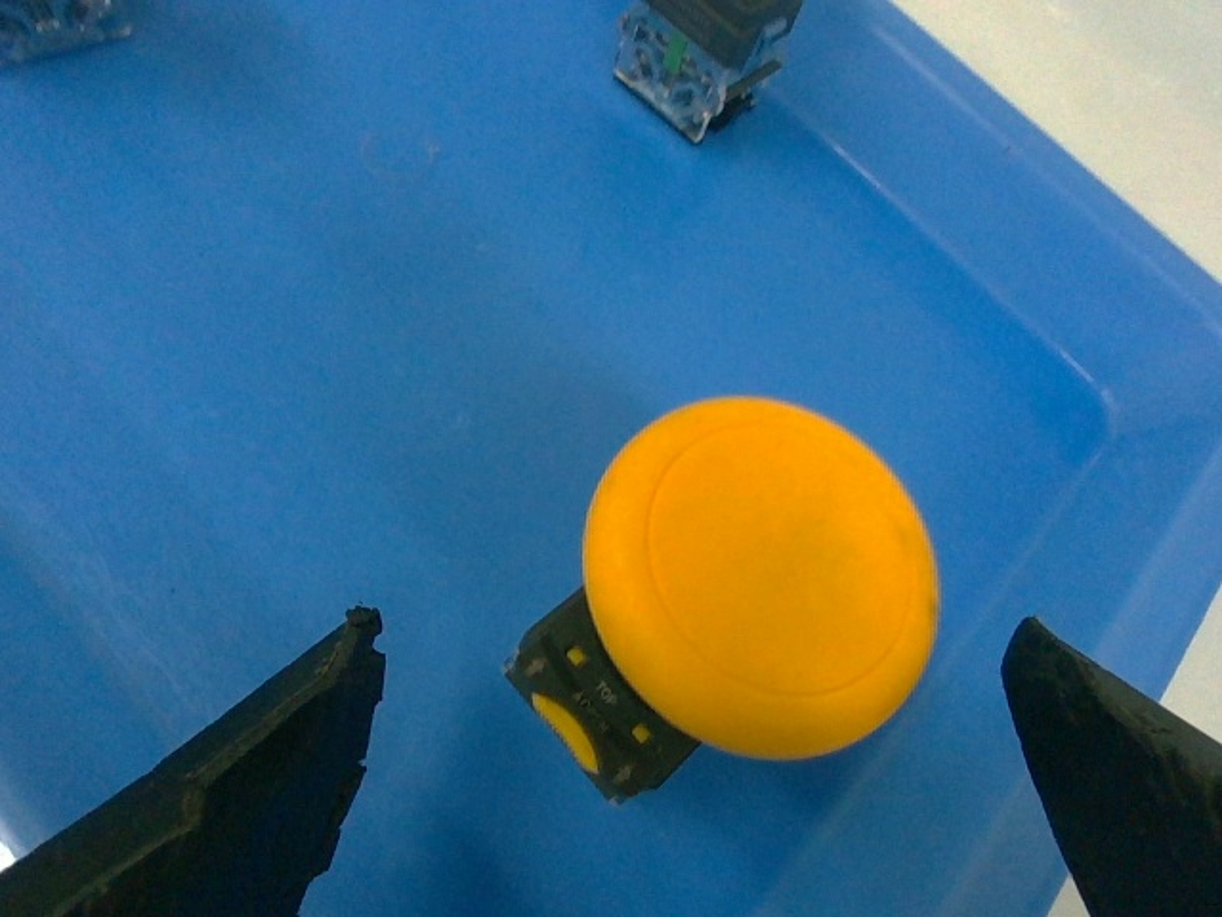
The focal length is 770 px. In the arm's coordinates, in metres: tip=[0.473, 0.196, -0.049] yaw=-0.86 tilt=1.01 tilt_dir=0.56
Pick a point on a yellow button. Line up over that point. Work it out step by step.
Yellow button: pixel (762, 575)
Where the gripper would land: (686, 651)
Offset right in the image ~ -0.002 m
Offset up in the image ~ 0.001 m
Image right, in the arm's axes = (cos(yaw), sin(yaw)) = (cos(-0.86), sin(-0.86)) = (0.652, -0.758)
Image up, in the arm's axes = (-sin(yaw), cos(yaw)) = (0.758, 0.652)
Move = offset right * image right + offset up * image up = -0.002 * (0.652, -0.758) + 0.001 * (0.758, 0.652) = (-0.001, 0.002) m
New position = tip + move = (0.473, 0.196) + (-0.001, 0.002) = (0.472, 0.198) m
Length of the move = sqrt((-0.001)**2 + 0.002**2) = 0.002 m
Already lined up (within 0.02 m)? 0.002 < 0.02, so yes
